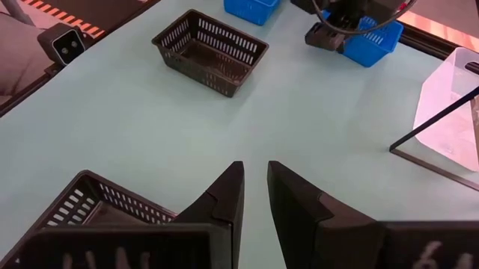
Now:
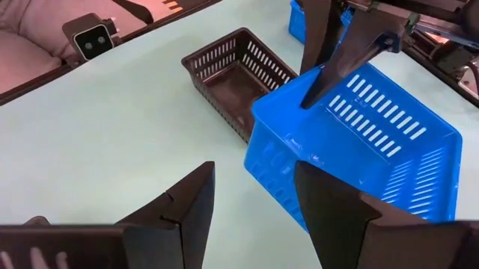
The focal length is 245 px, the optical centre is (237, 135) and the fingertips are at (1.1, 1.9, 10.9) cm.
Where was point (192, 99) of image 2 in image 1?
[168, 74]
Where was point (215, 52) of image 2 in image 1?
[176, 32]
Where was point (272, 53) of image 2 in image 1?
[222, 23]
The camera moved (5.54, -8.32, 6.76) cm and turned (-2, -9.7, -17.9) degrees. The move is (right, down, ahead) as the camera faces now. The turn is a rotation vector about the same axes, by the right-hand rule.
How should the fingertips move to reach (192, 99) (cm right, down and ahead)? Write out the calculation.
Match in image 1: (168, 74)
Lens distortion: small
Without the rotation = (168, 74) rotated by (2, 9.7, 17.9) degrees = (233, 55)
Parallax in y = 55 − 99 = -44 px
Pixels from centre = 55 − 135 = -80 px
Depth = (focal length × move down − pixels from centre × move ahead) / parallax = (245 × (-8.32) − (-80) × 6.76) / (-44) = (-2038.4 − (-540.8)) / (-44) = -1497.6 / (-44) = 34.0 cm
Right of the camera = (x − centre x) × depth / focal length = (192 − 237) × 34.0 / 245 = -6.2 cm
Down from the camera = (y − centre y) × depth / focal length = (99 − 135) × 34.0 / 245 = -5.0 cm
Offset = (right, down, depth) − fingertips = (-6.2, -5.0, 34.0) − (1.1, 1.9, 10.9) = (-7.3, -6.9, 23.1) cm
Would closing now pinch that exact spot? no
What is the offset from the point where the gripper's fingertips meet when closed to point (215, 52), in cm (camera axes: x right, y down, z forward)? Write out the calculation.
Match in image 1: (176, 32)
Lens distortion: small
Without the rotation = (176, 32) rotated by (2, 9.7, 17.9) degrees = (253, 16)
Parallax in x = 253 − 215 = 38 px
Pixels from centre = 253 − 237 = 16 px
Depth = (focal length × move right − pixels from centre × move ahead) / parallax = (245 × 5.54 − 16 × 6.76) / 38 = (1357.3 − 108.16) / 38 = 1249.14 / 38 = 32.9 cm
Right of the camera = (x − centre x) × depth / focal length = (215 − 237) × 32.9 / 245 = -3.0 cm
Down from the camera = (y − centre y) × depth / focal length = (52 − 135) × 32.9 / 245 = -11.1 cm
Offset = (right, down, depth) − fingertips = (-3.0, -11.1, 32.9) − (1.1, 1.9, 10.9) = (-4.1, -13.0, 22.0) cm
Would closing now pinch that exact spot? no
